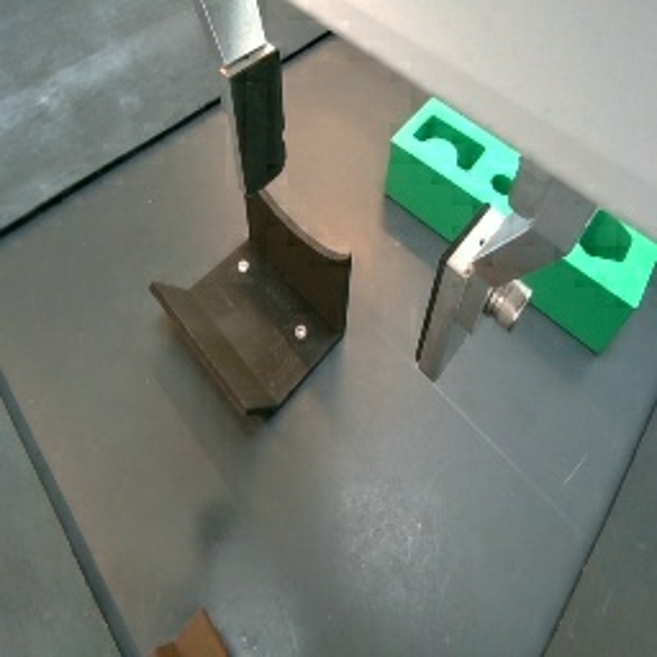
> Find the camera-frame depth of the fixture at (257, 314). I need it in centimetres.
34.2
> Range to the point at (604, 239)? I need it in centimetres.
35.7
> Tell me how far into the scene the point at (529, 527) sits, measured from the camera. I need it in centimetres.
27.6
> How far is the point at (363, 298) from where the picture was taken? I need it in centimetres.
36.2
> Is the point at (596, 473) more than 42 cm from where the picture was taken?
No
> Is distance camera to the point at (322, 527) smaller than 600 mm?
Yes
